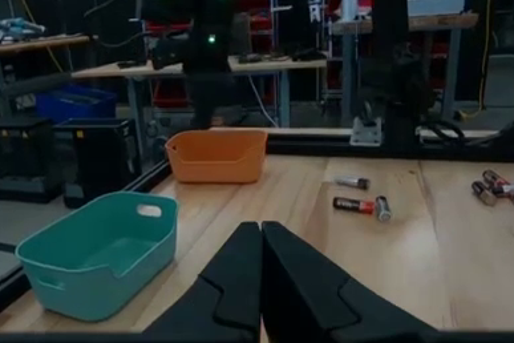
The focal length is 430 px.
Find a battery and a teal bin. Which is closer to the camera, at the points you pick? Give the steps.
Battery: pixel (345, 204), depth ≈ 54.1 cm
Teal bin: pixel (77, 283), depth ≈ 36.3 cm
Comparison: 36.3 < 54.1
Answer: teal bin
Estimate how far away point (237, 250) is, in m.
0.086
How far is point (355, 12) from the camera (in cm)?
260.3
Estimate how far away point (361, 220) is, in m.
0.516
